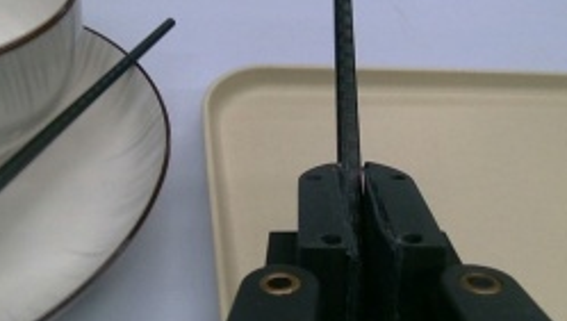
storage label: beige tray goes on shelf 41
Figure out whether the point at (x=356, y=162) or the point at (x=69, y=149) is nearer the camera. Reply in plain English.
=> The point at (x=356, y=162) is closer to the camera.
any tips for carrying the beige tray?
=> keep it level and support both sides
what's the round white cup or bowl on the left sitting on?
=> it's sitting on a white plate with a dark brown rim.
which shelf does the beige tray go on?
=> the beige tray goes on shelf 41.
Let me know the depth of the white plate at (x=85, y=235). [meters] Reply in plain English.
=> Roughly 0.178 metres from the viewpoint.
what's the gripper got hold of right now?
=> a thin dark stick, like a chopstick
